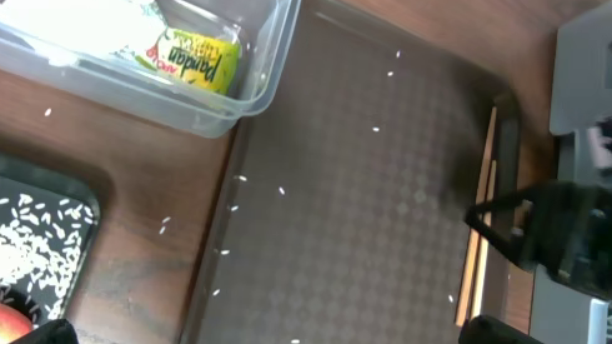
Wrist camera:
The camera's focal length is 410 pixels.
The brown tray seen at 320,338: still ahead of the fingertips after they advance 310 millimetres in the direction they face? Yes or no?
No

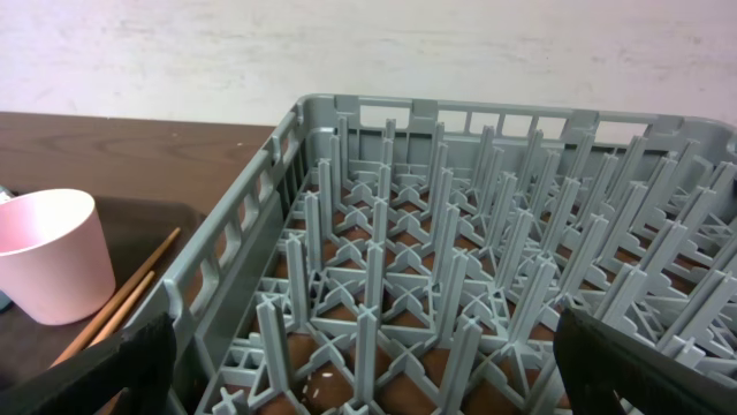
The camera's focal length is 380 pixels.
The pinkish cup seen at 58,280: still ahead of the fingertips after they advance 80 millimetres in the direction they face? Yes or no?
Yes

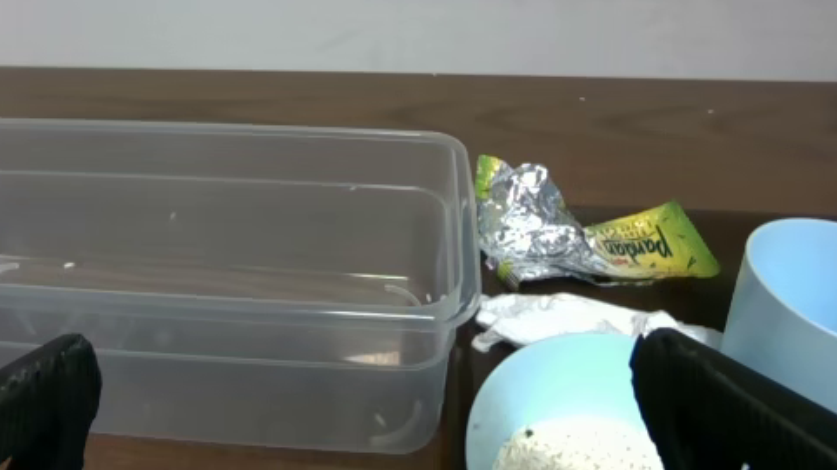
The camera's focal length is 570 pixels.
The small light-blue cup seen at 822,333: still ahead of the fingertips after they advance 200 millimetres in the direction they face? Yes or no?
No

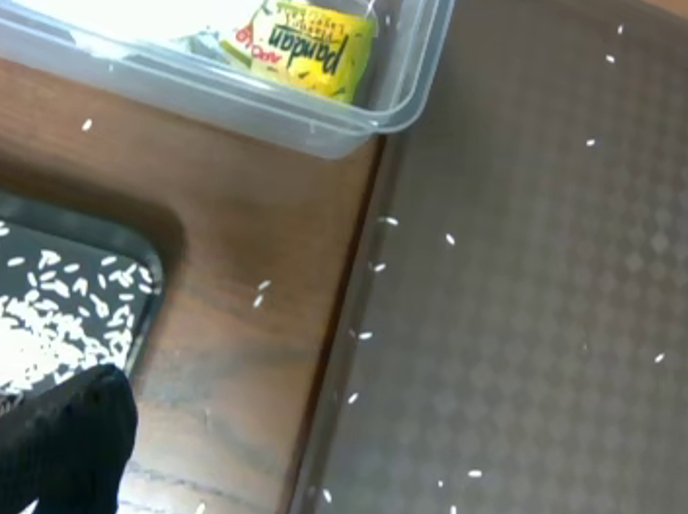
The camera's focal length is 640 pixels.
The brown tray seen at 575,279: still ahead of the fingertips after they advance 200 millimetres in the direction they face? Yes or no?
Yes

